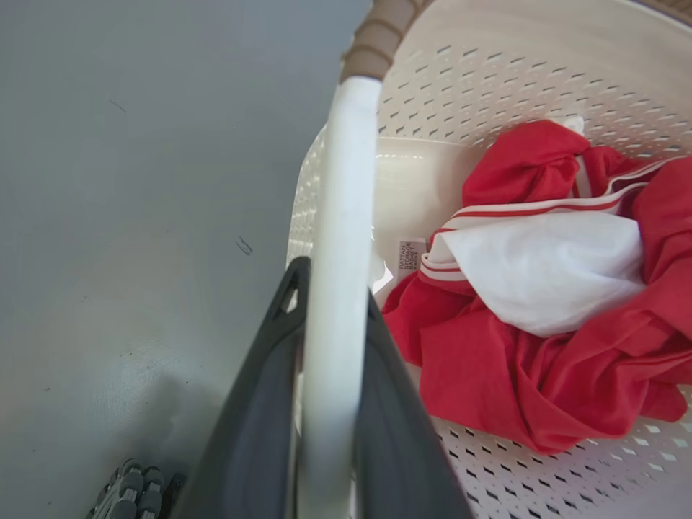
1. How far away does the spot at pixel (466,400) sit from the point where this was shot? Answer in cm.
approx. 20.8 cm
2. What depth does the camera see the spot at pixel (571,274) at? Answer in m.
approx. 0.180 m
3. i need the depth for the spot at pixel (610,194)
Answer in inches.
approx. 7.7 in
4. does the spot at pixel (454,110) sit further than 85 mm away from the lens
yes
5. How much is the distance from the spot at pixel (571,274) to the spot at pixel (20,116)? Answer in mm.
approx. 450 mm
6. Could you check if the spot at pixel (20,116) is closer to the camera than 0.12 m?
no
